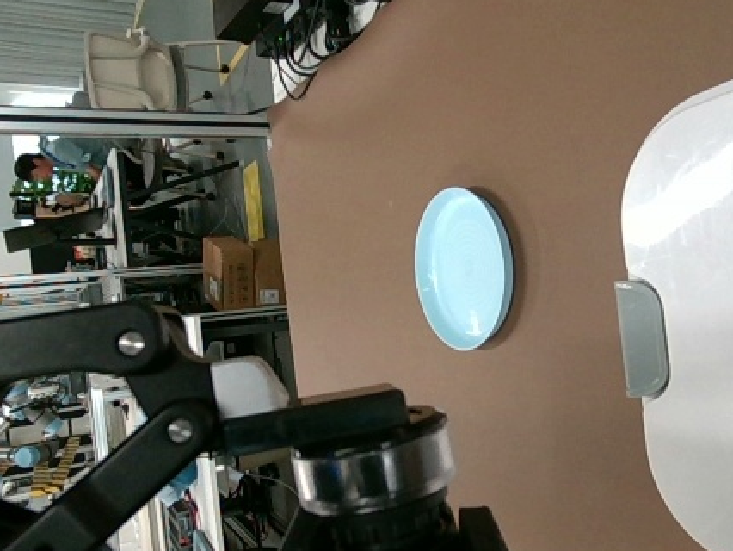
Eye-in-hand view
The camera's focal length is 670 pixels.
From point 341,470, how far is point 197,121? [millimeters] 1289 mm.
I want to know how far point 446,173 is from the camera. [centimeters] 80.2 cm.
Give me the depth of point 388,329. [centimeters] 97.5 cm.
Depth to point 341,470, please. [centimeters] 13.4 cm.
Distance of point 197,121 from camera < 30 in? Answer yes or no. No.
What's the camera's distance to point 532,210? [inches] 26.1 in.
